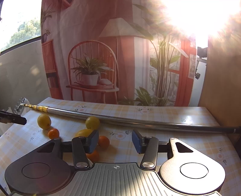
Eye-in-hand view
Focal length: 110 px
> Between the checked tablecloth at [173, 134] and the point at [67, 93], which is further from where the shot was taken?
The point at [67, 93]
> Between the point at [143, 147] and the point at [58, 25], which is further from where the shot was taken?
The point at [58, 25]
> Between the point at [150, 49] and the point at [185, 134], which is further from where the shot was taken?
The point at [150, 49]
> Is the gap between the camera and the point at [165, 70] smaller than 20 centimetres? True or false?
False
> What depth would a depth sensor at the camera report for the point at [193, 43]? Use cm. Say it as you would aloud.
Forty-six centimetres
